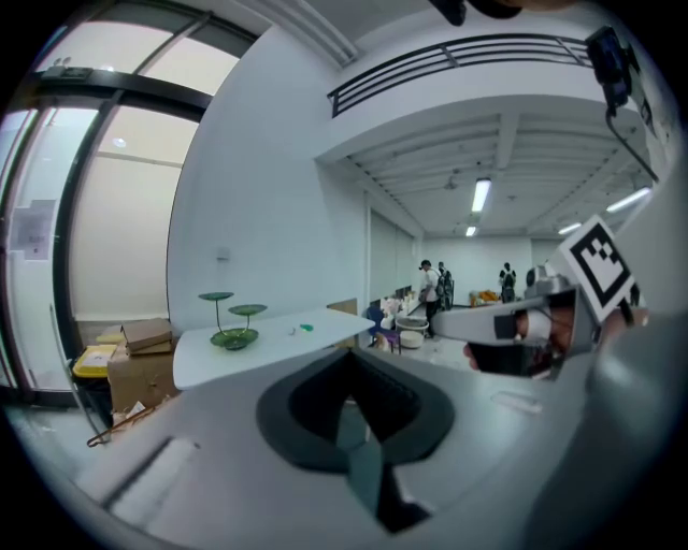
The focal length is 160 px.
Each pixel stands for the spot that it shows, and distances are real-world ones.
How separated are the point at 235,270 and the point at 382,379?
1.28 metres

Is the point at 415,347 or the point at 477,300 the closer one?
the point at 415,347

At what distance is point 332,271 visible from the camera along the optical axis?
1.90 m

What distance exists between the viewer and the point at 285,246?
4.571 ft

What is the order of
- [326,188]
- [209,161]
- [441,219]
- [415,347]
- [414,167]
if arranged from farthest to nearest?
[441,219]
[415,347]
[414,167]
[326,188]
[209,161]

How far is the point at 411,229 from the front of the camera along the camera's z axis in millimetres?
4527

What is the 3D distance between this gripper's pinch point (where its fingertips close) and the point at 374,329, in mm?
2503

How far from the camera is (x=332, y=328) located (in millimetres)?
1016

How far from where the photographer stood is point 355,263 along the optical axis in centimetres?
227.9

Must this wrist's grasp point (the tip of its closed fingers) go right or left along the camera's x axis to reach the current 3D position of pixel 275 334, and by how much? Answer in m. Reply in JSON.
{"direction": "left", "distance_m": 0.413}

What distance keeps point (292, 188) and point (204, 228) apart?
2.828 feet

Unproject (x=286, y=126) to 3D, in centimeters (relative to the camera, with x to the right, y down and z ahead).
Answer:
(-58.9, -144.1, 126.7)

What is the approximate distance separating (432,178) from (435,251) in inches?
145.21

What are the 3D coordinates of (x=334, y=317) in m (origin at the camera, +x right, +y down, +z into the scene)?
(-0.080, 0.387, 1.253)

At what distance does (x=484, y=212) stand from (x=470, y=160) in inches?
78.28

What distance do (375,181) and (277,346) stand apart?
8.916 ft

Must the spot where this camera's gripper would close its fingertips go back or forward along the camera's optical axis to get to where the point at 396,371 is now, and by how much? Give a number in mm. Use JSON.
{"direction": "back", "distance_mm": 44}

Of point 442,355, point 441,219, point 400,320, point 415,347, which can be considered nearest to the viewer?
point 442,355

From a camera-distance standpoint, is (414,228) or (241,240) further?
(414,228)

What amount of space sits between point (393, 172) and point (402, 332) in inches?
105.78

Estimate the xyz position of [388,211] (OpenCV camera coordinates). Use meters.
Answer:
(0.914, -1.214, 3.231)

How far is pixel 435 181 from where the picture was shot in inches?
88.81

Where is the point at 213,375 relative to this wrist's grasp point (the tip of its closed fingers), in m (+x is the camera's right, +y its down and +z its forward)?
(-0.482, 0.332, 0.315)

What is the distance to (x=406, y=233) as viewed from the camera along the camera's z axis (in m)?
4.79

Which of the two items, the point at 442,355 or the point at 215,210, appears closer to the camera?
the point at 215,210

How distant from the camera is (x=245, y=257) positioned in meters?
1.11

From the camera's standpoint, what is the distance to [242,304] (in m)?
1.09
